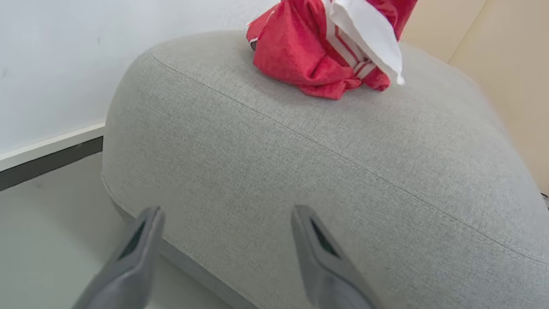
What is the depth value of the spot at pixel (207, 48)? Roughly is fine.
Around 41 centimeters.
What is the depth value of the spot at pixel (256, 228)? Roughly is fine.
Around 35 centimeters.
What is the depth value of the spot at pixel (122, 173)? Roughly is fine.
Around 41 centimeters.
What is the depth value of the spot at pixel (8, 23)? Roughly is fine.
Around 41 centimeters.
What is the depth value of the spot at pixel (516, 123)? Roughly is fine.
Around 150 centimeters.
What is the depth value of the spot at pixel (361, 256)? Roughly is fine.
Around 32 centimeters.
